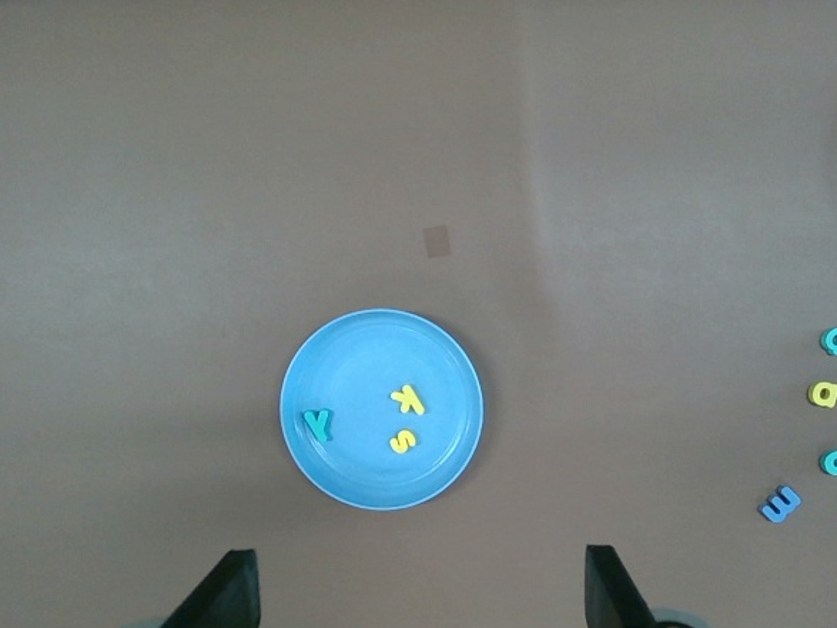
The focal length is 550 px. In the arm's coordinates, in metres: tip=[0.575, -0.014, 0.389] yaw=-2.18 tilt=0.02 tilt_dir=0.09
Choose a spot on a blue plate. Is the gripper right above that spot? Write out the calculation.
Blue plate: at (351, 448)
Spot straight below the gripper: (455, 384)
Gap right in the picture ≈ -0.107 m
Gap up in the picture ≈ -0.065 m
Picture right, in the arm's axes = (cos(yaw), sin(yaw)) = (cos(-2.18), sin(-2.18)) = (-0.572, -0.820)
Picture up, in the arm's axes = (-sin(yaw), cos(yaw)) = (0.820, -0.572)
Move = gap right × picture right + gap up × picture up = -0.107 × (-0.572, -0.820) + (-0.065) × (0.820, -0.572) = (0.008, 0.125) m
Target = tip + move = (0.575, -0.014) + (0.008, 0.125) = (0.583, 0.111) m
Distance to move = √(0.008² + 0.125²) = 0.125 m
Lined up (within 0.02 m)? 0.125 ≥ 0.02, so no
